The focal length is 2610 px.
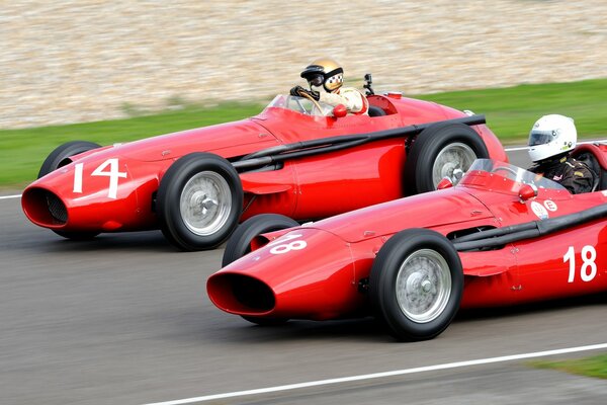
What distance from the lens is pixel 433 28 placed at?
4837 cm

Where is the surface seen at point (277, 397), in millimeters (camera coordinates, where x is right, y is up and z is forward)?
(-134, -1012, 13555)

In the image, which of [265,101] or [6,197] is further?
[265,101]

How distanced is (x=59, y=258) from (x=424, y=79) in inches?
838

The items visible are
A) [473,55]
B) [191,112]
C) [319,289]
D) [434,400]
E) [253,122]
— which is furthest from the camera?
[473,55]

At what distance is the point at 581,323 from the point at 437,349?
5.19ft

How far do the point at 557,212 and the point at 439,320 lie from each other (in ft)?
6.66

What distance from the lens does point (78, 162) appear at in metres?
22.6

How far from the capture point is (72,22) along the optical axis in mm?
48156

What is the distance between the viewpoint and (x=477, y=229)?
1681 cm

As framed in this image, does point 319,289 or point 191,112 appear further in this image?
point 191,112

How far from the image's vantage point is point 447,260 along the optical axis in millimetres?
15523

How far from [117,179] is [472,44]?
25.3 m

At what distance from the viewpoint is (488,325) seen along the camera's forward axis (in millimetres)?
16469

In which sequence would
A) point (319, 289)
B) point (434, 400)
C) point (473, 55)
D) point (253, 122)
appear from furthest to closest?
point (473, 55) → point (253, 122) → point (319, 289) → point (434, 400)

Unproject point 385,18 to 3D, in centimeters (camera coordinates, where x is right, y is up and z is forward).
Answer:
(157, 349, 4959)

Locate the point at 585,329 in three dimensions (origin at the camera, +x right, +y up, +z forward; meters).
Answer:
(1.75, -0.79, 16.17)

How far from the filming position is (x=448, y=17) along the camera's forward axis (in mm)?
49719

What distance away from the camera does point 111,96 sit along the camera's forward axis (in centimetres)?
4106

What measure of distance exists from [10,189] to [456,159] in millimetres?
6227

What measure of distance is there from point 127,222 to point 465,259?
6.53 meters

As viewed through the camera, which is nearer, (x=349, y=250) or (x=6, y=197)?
(x=349, y=250)

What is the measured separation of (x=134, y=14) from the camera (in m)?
49.2
